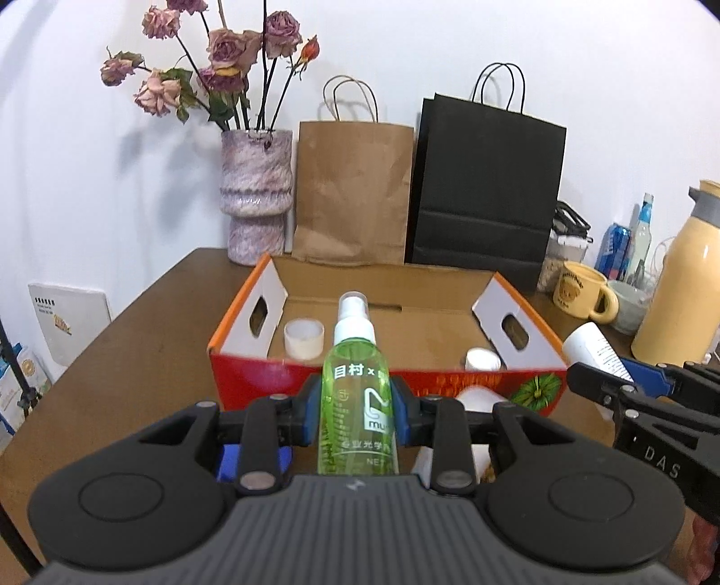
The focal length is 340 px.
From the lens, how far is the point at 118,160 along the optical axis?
58.2 cm

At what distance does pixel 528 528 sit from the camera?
1.64 inches

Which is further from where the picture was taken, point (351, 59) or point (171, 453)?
point (351, 59)

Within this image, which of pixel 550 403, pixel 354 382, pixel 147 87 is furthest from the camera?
pixel 147 87

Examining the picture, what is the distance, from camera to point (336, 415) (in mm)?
124

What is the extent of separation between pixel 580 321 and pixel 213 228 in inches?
29.41

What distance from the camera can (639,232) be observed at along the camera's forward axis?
0.594m

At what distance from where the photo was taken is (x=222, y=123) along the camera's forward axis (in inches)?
18.37

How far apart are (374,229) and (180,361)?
0.386 m

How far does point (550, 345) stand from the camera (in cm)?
30.7

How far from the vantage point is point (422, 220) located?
1.761 ft

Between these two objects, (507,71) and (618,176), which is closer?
(507,71)

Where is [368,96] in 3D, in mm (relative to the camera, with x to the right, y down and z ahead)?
(20, -377, 542)

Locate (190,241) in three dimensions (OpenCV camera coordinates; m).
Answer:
(-0.372, -0.130, 0.675)

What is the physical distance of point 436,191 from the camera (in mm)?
517

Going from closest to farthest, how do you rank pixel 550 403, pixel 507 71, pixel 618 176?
pixel 550 403
pixel 507 71
pixel 618 176

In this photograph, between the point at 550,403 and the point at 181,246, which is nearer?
the point at 550,403

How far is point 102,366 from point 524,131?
694 millimetres

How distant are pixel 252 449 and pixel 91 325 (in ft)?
3.434

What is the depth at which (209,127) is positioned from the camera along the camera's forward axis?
1.855 feet

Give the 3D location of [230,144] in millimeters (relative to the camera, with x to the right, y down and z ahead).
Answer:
(-206, -251, 472)

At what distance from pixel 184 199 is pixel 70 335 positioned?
2.231ft

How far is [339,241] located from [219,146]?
32.0 centimetres
